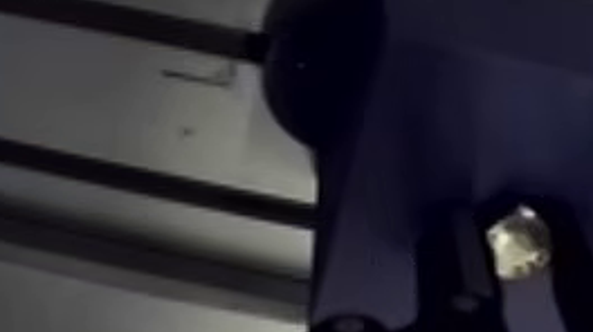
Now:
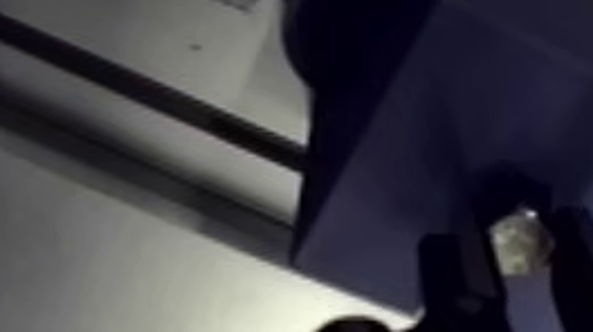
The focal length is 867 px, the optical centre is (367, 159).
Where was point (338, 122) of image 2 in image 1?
[331, 188]
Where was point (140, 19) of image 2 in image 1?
[127, 115]
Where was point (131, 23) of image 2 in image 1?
[119, 121]
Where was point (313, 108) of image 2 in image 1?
[316, 166]
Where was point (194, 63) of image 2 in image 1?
[189, 147]
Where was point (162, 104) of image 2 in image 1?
[171, 191]
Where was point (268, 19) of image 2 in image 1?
[250, 89]
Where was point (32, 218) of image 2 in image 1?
[71, 325]
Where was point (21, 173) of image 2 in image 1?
[50, 286]
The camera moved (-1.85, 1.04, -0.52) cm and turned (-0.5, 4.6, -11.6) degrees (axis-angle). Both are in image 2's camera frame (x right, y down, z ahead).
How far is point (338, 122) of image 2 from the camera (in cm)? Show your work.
In image 1: (331, 188)
Lens distortion: small
Without the rotation = (331, 188) rotated by (0.5, -4.6, 11.6) degrees = (257, 166)
Parallax in x = 257 - 338 = -81 px
Pixels from centre = 257 - 367 = -110 px
Depth = (focal length × move right - pixels from centre × move ahead) / parallax = (867 × (-1.85) - (-110) × (-0.52)) / (-81) = (-1603.95 - 57.2) / (-81) = -1661.15 / (-81) = 20.5 cm
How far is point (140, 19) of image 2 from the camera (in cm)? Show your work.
In image 1: (127, 115)
Lens distortion: too large to triangulate
Estimated depth ≈ 24.3 cm
